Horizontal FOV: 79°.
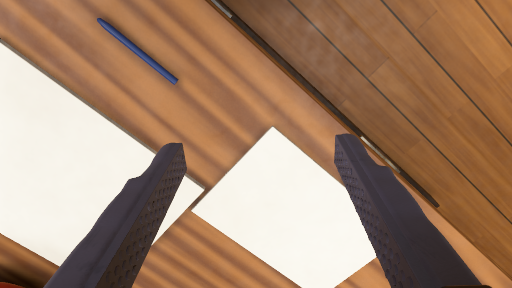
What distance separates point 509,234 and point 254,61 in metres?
2.06

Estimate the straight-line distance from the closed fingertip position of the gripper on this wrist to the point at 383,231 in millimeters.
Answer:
84

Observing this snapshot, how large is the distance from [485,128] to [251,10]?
127.6cm

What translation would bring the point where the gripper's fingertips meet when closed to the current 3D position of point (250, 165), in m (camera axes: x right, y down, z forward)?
(-0.012, 0.035, 0.399)

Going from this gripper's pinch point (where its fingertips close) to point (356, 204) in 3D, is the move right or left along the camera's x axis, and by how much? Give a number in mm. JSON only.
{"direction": "right", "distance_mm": 40}

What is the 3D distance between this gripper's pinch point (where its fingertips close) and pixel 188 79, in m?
0.38

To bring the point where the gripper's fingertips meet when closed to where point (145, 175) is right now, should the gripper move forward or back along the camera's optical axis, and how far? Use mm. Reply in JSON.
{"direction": "back", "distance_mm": 36}

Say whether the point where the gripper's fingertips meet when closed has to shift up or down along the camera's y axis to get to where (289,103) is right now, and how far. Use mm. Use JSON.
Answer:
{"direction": "up", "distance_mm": 74}

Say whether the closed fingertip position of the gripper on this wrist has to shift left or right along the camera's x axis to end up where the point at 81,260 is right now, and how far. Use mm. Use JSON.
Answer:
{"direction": "left", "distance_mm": 51}

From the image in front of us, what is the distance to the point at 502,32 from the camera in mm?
1353

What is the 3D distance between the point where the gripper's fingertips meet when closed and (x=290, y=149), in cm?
38.9

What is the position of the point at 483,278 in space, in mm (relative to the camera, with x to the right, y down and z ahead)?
(497, 294, 675)

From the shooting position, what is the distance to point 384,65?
4.665 feet

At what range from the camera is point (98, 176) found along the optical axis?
1.902 ft

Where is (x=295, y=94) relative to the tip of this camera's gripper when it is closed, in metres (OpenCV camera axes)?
(0.065, -0.088, 0.351)

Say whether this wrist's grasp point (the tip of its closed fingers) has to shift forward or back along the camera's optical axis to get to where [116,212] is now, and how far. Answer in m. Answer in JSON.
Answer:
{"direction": "back", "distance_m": 0.059}

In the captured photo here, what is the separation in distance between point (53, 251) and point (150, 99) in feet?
1.36

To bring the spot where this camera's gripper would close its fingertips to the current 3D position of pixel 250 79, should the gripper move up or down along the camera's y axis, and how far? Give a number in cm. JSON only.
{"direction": "up", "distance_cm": 11.1}

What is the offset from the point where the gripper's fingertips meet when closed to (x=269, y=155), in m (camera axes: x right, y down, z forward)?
(0.023, 0.016, 0.390)

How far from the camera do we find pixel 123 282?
9.4cm
